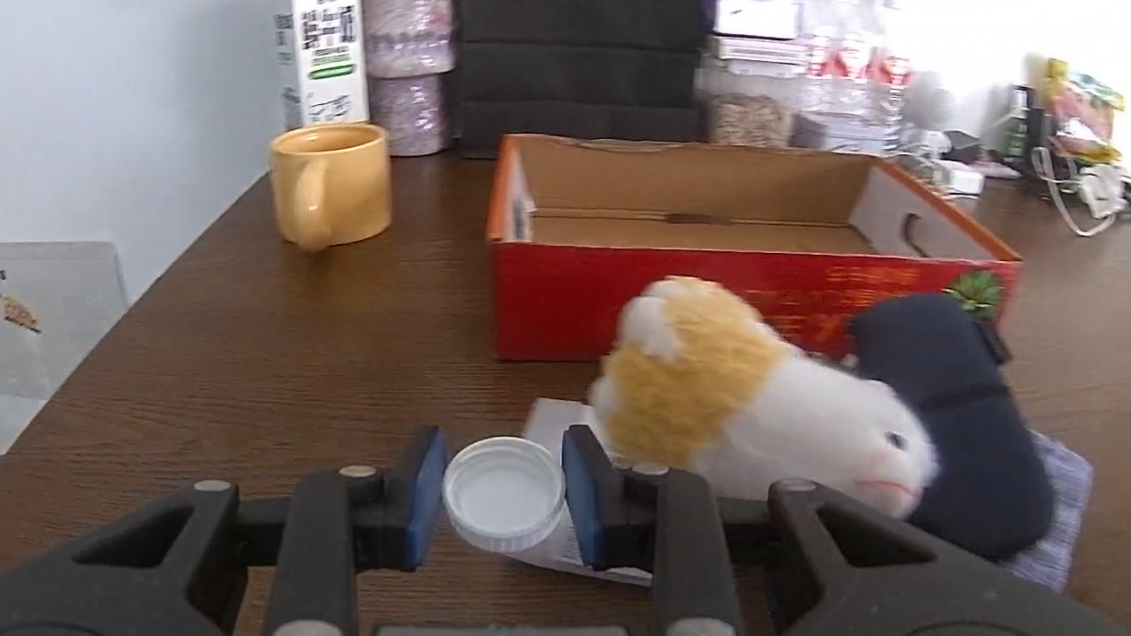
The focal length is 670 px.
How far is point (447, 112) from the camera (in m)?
0.74
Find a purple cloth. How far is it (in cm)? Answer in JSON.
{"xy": [1046, 563], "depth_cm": 19.3}
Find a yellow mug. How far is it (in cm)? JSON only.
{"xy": [328, 170], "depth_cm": 47.9}
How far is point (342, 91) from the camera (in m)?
0.66
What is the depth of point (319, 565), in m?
0.07
